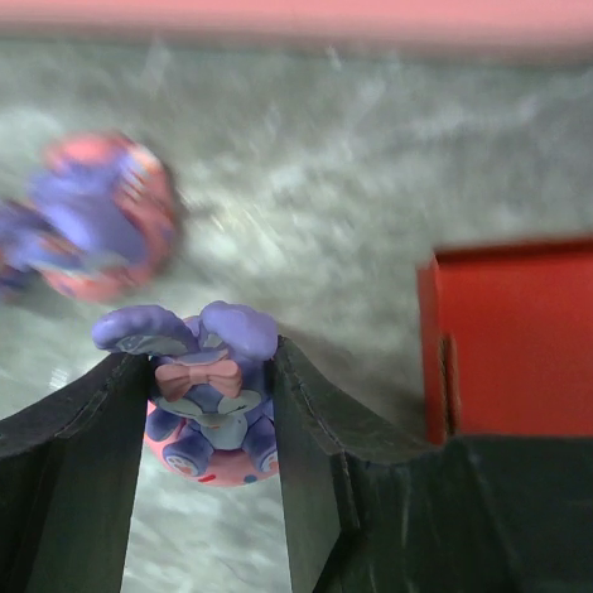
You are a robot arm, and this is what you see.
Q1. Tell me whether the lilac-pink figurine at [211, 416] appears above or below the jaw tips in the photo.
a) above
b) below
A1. b

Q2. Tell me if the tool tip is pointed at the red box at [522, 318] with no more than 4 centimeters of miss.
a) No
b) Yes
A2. a

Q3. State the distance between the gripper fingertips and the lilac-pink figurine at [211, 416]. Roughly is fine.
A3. 2 centimeters

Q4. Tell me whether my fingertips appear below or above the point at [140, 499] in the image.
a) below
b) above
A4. b

